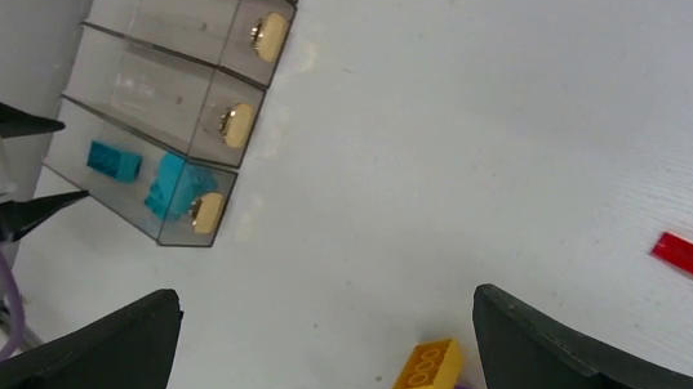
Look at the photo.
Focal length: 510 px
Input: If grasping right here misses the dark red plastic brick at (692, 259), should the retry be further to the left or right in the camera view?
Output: right
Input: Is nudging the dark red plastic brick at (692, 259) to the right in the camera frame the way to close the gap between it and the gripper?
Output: no
